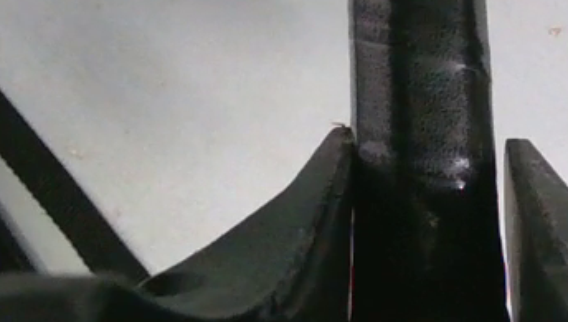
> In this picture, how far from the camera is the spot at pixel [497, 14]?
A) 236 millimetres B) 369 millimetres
A
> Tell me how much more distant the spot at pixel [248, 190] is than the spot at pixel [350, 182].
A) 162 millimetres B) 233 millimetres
A
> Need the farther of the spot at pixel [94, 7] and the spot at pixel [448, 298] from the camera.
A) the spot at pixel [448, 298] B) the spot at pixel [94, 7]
B
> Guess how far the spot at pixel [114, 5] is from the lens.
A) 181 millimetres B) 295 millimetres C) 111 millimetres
B
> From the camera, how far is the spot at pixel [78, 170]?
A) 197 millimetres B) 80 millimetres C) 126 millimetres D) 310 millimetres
D
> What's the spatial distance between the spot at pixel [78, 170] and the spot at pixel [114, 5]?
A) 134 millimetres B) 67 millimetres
B
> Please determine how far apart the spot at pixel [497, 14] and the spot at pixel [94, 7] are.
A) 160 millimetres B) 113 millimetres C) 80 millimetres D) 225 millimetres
A
